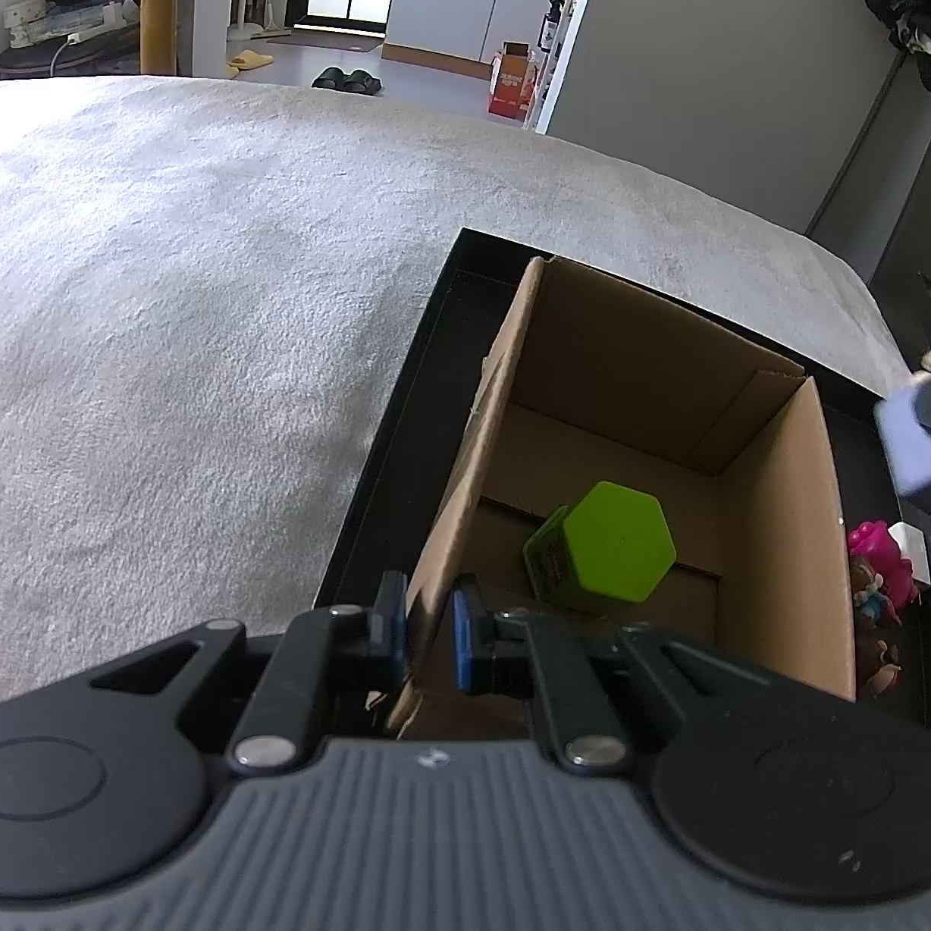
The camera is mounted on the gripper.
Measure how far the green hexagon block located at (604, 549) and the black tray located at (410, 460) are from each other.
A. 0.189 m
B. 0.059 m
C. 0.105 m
C
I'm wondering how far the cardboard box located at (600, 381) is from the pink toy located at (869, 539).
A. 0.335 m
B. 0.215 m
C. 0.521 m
B
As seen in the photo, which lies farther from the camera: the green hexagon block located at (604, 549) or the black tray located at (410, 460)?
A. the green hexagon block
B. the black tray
B
